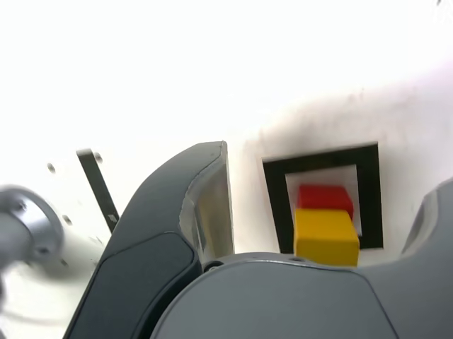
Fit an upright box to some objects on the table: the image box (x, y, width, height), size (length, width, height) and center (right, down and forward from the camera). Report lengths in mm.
1. red cube: [297, 185, 57, 35]; [43, 12, 33]; [83, 22, 237] mm

